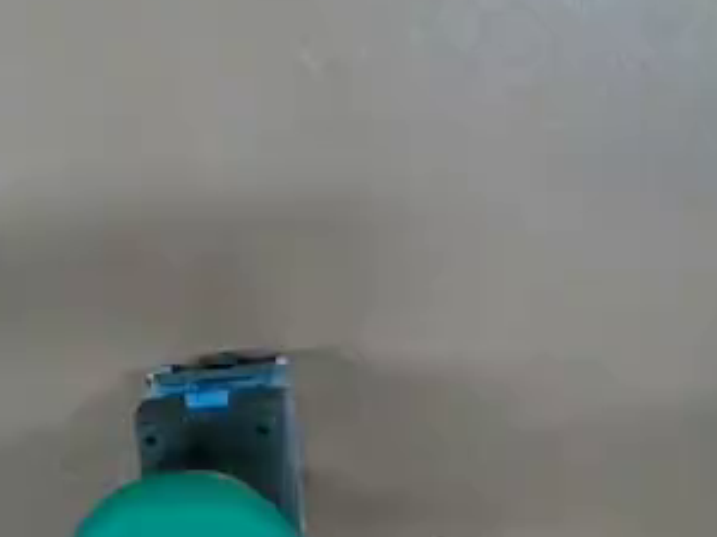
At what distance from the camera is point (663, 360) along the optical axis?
21.2 cm

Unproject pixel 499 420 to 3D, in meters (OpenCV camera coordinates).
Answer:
(0.031, 0.034, 0.213)

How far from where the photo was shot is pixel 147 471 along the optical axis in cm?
17.1

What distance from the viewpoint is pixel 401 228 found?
0.672 ft

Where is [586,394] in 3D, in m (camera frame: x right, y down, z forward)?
(0.050, 0.028, 0.212)

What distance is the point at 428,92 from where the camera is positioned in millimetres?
200

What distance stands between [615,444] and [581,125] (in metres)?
0.071

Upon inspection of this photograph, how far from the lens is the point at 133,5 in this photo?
19.4cm

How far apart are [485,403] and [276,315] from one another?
50mm

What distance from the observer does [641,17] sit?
199 mm

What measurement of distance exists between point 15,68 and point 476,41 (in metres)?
0.100

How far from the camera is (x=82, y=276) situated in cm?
20.4

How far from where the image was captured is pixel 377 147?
202mm

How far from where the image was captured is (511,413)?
21.3 centimetres

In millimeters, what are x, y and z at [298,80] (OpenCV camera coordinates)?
(-13, -41, 199)

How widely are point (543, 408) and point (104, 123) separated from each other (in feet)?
0.380

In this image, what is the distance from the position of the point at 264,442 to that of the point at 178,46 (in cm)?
8.6

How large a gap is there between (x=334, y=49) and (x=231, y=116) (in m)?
0.026
